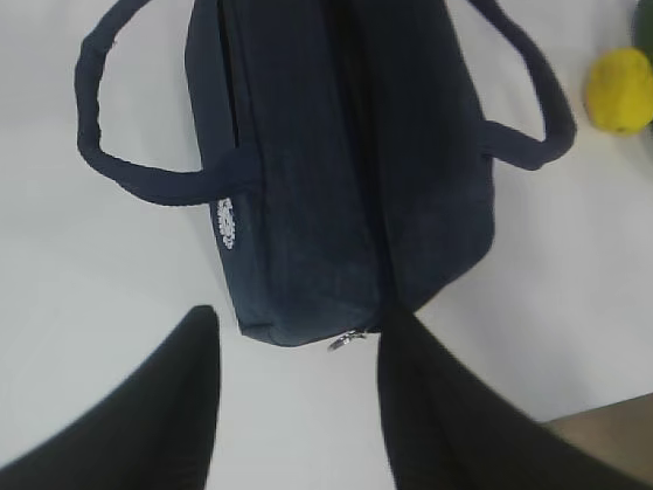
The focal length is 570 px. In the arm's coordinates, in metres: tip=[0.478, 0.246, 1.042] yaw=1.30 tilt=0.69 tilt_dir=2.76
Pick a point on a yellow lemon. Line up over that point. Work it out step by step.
Yellow lemon: pixel (620, 84)
Where the gripper would land: (253, 376)
Offset right in the picture ≈ 0.273 m
Offset up in the picture ≈ 0.217 m
Picture right, in the arm's axes = (cos(yaw), sin(yaw)) = (cos(1.30), sin(1.30)) = (0.267, 0.964)
Picture up, in the arm's axes = (-sin(yaw), cos(yaw)) = (-0.964, 0.267)
Move = offset right · picture right + offset up · picture up = 0.273 · (0.267, 0.964) + 0.217 · (-0.964, 0.267) = (-0.136, 0.321) m
New position = tip + move = (0.478, 0.246) + (-0.136, 0.321) = (0.342, 0.567) m
Length of the move = √((-0.136)² + 0.321²) = 0.349 m
Lined up before moving (within 0.02 m)? 0.349 ≥ 0.02, so no
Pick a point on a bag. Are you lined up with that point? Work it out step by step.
Bag: pixel (351, 146)
Where the gripper would land: (253, 376)
Offset right in the picture ≈ 0.034 m
Offset up in the picture ≈ 0.095 m
Picture right, in the arm's axes = (cos(yaw), sin(yaw)) = (cos(1.30), sin(1.30)) = (0.267, 0.964)
Picture up, in the arm's axes = (-sin(yaw), cos(yaw)) = (-0.964, 0.267)
Move = offset right · picture right + offset up · picture up = 0.034 · (0.267, 0.964) + 0.095 · (-0.964, 0.267) = (-0.083, 0.058) m
New position = tip + move = (0.478, 0.246) + (-0.083, 0.058) = (0.395, 0.304) m
Length of the move = √((-0.083)² + 0.058²) = 0.101 m
Lined up (within 0.02 m)? 0.101 ≥ 0.02, so no
